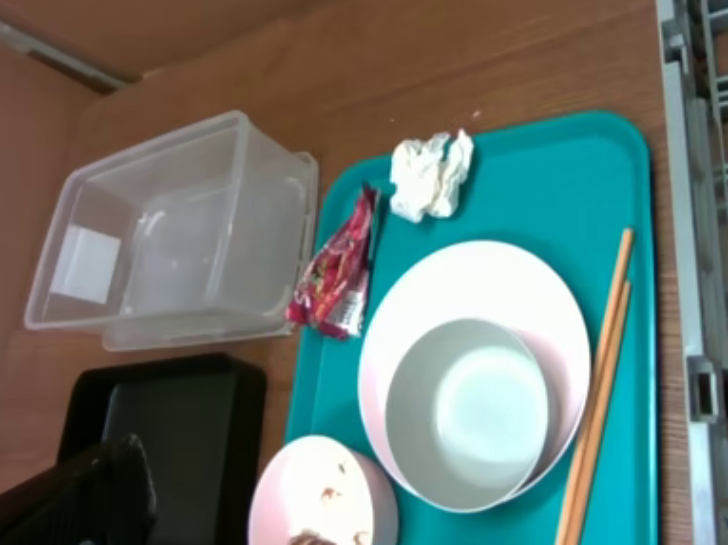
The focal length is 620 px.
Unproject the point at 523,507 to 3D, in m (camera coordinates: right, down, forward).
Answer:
(0.105, 0.153, 0.397)

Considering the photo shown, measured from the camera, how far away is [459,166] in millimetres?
481

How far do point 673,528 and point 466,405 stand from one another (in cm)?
15.5

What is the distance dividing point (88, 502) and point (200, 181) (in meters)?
0.65

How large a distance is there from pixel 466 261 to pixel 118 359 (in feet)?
1.59

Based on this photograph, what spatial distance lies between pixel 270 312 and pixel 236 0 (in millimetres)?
430

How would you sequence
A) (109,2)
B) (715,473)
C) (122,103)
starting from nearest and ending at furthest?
(715,473) < (109,2) < (122,103)

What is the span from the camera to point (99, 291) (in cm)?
76.9

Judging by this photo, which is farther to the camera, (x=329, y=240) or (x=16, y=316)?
(x=16, y=316)

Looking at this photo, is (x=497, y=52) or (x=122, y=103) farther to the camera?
(x=122, y=103)

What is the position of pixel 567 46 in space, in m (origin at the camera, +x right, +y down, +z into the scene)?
(0.166, -0.185, 0.479)

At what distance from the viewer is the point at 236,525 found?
53.9 cm

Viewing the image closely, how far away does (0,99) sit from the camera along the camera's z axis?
3.293ft

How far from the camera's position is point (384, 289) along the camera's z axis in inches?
20.72

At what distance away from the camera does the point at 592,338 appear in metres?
0.40

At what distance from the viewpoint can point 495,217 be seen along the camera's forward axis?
0.47 metres

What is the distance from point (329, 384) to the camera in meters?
0.54

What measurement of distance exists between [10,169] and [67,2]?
298 mm

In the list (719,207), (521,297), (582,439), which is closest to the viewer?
(719,207)

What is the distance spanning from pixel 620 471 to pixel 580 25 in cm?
34.3

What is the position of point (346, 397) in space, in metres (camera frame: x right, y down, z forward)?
(-0.012, 0.103, 0.520)

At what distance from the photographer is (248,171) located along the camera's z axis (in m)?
0.54

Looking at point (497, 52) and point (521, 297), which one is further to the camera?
point (497, 52)
